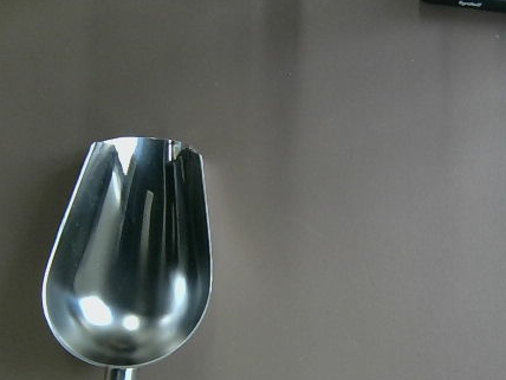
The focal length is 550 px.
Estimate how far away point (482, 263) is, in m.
0.378
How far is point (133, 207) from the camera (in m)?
0.349
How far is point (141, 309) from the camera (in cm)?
34.1
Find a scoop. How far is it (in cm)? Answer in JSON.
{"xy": [128, 270], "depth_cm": 34.4}
